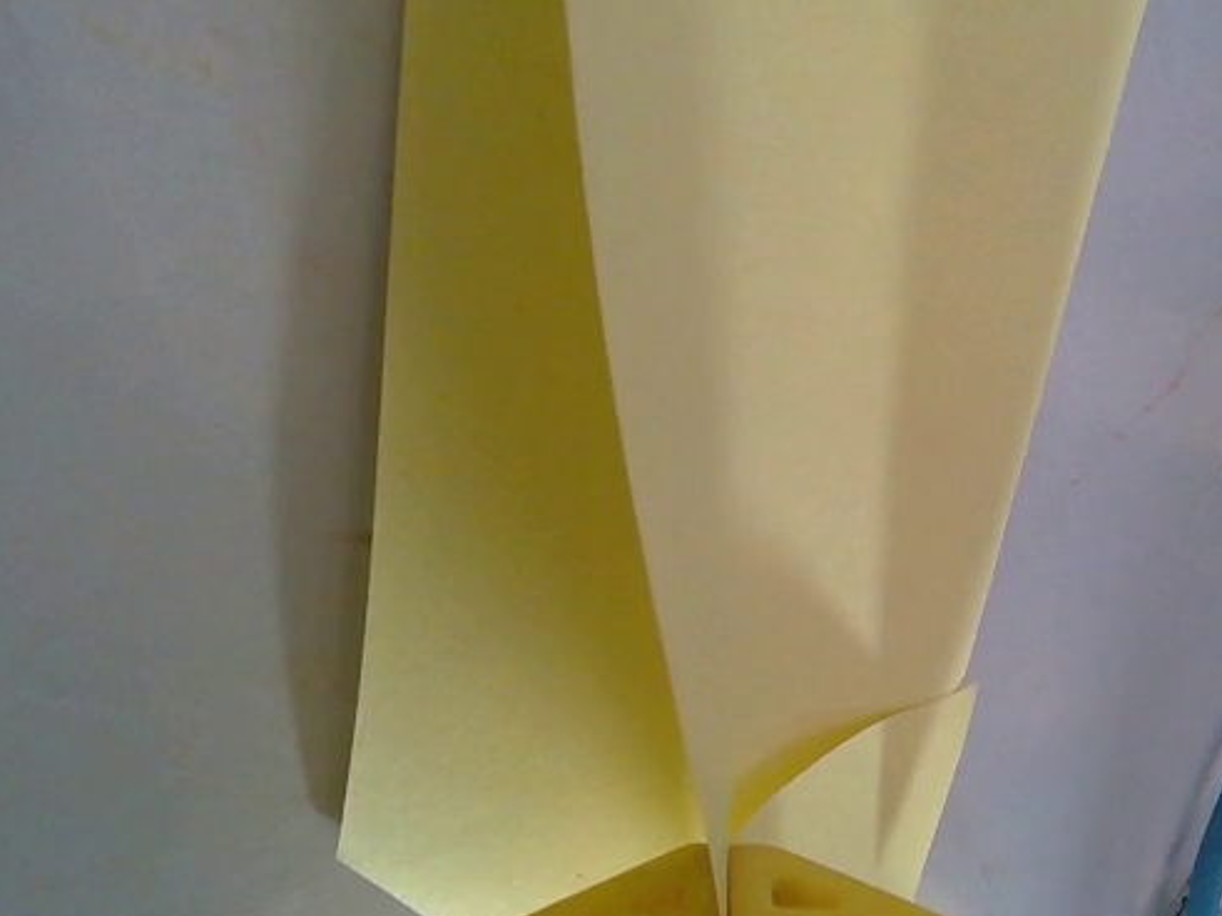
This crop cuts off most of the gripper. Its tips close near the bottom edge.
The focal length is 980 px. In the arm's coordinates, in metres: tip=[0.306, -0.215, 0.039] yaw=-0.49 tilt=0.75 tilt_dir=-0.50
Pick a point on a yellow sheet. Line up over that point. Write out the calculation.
Yellow sheet: at (787, 304)
Where the gripper would land: (618, 808)
Offset right in the image ≈ 0.026 m
Offset up in the image ≈ 0.050 m
Image right, in the arm's axes = (cos(yaw), sin(yaw)) = (cos(-0.49), sin(-0.49)) = (0.882, -0.471)
Image up, in the arm's axes = (-sin(yaw), cos(yaw)) = (0.471, 0.882)
Move = offset right * image right + offset up * image up = 0.026 * (0.882, -0.471) + 0.050 * (0.471, 0.882) = (0.046, 0.032) m
New position = tip + move = (0.306, -0.215) + (0.046, 0.032) = (0.352, -0.183) m
Distance to move = sqrt(0.046^2 + 0.032^2) = 0.056 m
Lined up already (within 0.02 m)? 0.056 >= 0.02, so no
